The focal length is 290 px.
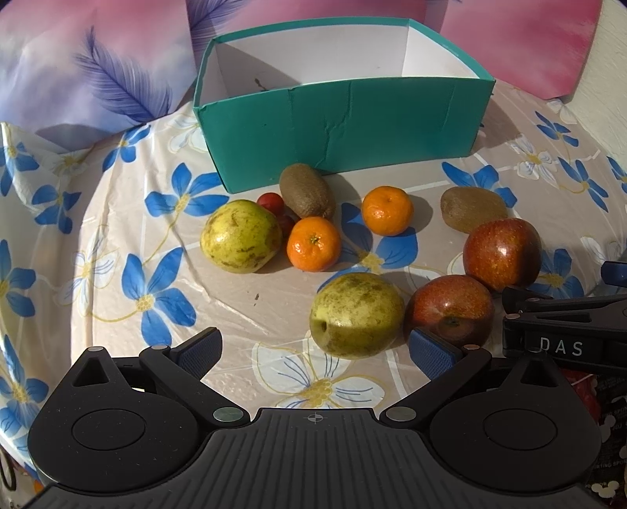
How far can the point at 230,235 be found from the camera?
20.3 centimetres

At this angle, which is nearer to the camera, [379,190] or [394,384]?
[394,384]

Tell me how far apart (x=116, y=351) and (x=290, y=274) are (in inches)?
7.07

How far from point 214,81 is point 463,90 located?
268 mm

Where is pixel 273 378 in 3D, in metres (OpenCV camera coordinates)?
(-0.030, 0.090, 0.206)

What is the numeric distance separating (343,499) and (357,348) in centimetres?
13.8

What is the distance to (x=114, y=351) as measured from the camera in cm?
21.6

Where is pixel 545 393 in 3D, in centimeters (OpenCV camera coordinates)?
(6.4, 3.7, 5.5)

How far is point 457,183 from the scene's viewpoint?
0.284m

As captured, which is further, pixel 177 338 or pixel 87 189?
pixel 87 189

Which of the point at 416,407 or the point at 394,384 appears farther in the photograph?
the point at 394,384

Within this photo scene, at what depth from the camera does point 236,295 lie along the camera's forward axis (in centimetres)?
23.8

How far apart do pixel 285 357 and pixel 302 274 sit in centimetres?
7.0

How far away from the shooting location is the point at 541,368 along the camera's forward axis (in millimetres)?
72

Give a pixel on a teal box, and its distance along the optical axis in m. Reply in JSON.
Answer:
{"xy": [345, 129], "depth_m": 0.237}

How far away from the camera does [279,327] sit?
22.4cm

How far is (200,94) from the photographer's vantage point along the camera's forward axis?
0.720ft

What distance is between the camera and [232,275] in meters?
0.246
